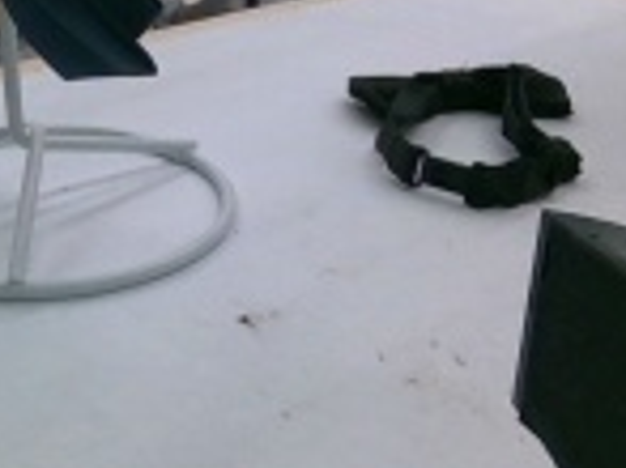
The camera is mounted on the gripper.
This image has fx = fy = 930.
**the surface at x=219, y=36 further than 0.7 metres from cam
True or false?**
False

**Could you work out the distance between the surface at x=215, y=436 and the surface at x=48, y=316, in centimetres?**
7.0 centimetres

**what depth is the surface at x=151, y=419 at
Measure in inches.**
8.9 inches

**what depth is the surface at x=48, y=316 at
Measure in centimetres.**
26.2 centimetres

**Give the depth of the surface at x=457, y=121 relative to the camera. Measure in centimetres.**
43.5 centimetres

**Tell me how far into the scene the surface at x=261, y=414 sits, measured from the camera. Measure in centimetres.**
23.3 centimetres

